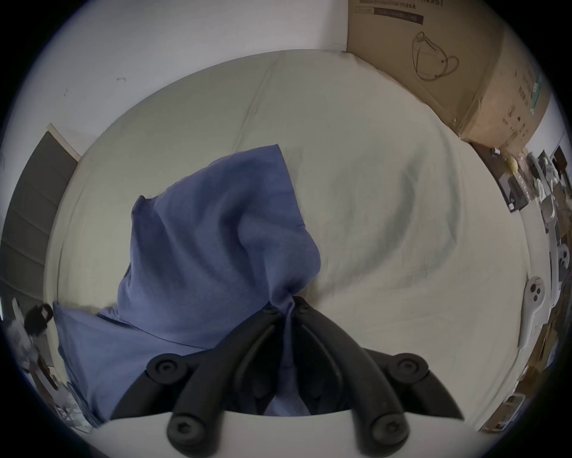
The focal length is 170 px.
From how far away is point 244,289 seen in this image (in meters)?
0.11

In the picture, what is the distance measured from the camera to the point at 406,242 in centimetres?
11.5

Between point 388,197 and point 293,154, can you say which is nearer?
point 388,197

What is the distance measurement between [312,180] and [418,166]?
12.7 centimetres

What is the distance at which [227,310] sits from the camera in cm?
11.1

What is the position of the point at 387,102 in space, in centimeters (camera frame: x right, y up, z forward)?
(16.9, 21.1, 19.6)

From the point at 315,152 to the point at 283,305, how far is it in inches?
5.39

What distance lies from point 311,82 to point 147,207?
12.64 inches

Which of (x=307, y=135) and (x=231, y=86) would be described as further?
(x=231, y=86)

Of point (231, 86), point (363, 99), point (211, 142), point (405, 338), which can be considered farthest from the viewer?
point (231, 86)

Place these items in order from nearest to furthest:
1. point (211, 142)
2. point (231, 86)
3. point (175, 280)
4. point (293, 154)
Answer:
point (175, 280) → point (293, 154) → point (211, 142) → point (231, 86)

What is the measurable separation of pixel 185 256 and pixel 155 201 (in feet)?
0.26

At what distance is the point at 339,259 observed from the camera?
0.12 metres

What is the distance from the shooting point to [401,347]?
86 mm

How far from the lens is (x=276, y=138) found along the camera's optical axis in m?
0.17

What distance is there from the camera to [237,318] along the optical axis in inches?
4.27

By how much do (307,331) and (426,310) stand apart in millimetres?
104

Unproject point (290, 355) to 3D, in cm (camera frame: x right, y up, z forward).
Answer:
(0.3, -7.5, 8.3)

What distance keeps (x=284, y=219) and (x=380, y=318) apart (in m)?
0.10

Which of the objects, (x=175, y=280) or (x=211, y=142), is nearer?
(x=175, y=280)

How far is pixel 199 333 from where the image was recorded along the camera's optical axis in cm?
10.6

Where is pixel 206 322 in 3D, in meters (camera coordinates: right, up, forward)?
(-0.061, -0.071, 0.108)

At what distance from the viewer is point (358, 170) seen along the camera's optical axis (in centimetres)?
14.2
